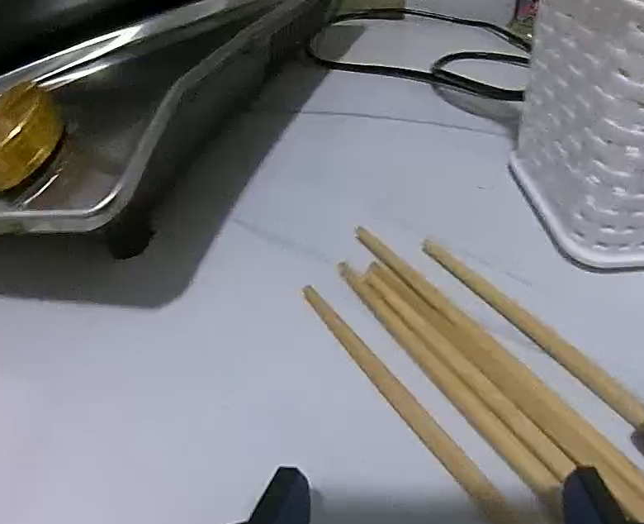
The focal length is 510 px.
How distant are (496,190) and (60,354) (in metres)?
0.219

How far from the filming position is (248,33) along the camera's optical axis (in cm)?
23.0

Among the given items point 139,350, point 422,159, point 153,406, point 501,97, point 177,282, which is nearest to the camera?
point 153,406

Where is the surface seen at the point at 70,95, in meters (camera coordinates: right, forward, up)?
(-0.119, 0.206, 0.079)

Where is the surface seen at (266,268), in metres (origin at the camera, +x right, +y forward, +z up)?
(-0.024, 0.217, -0.002)

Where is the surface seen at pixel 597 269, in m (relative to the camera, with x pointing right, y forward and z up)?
(0.118, 0.196, 0.000)

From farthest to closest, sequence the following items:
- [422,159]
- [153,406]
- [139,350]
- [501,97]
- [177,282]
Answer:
[501,97] > [422,159] > [177,282] > [139,350] > [153,406]

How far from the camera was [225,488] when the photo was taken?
14.3 centimetres

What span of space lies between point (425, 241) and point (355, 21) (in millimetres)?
403

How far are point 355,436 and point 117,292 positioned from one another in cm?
13.1

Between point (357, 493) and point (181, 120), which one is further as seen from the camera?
point (181, 120)

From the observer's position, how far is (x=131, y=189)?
160mm

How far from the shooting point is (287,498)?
0.103 meters

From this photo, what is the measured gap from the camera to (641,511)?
0.112 metres

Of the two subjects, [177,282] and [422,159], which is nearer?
[177,282]

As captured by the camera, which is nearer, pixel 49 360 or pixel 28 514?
pixel 28 514

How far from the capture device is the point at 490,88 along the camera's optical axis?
12.49 inches

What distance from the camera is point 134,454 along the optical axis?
6.13 inches

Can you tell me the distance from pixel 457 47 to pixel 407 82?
0.371ft

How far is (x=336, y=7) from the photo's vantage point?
20.84 inches

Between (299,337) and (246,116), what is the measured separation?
206 mm

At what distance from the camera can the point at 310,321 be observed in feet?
0.624

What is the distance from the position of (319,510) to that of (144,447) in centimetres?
6.5
